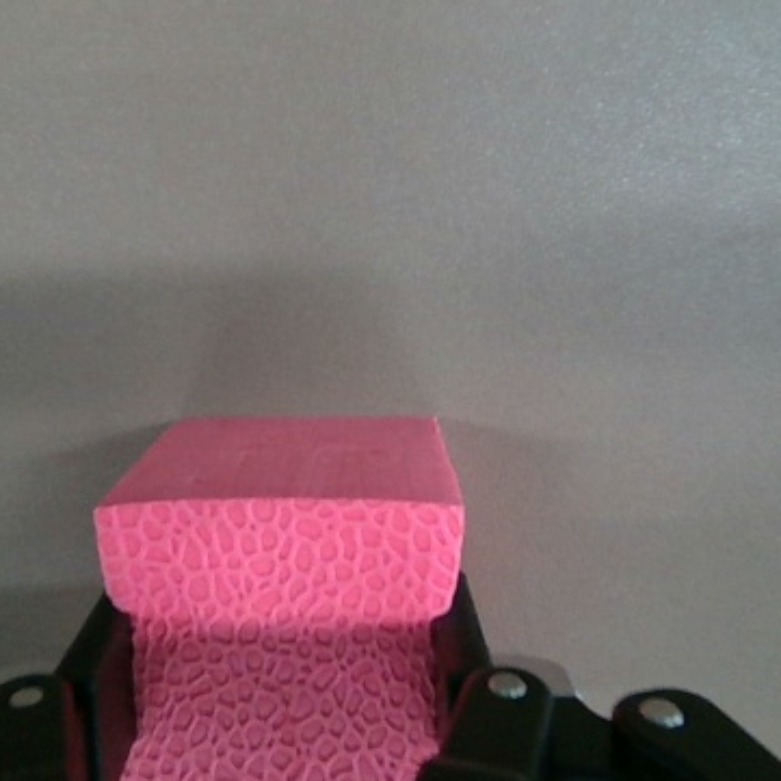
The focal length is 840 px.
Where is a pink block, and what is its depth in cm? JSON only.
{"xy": [282, 552], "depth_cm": 13.5}
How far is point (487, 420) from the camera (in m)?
0.193
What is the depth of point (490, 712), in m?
0.109
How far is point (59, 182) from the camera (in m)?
0.192
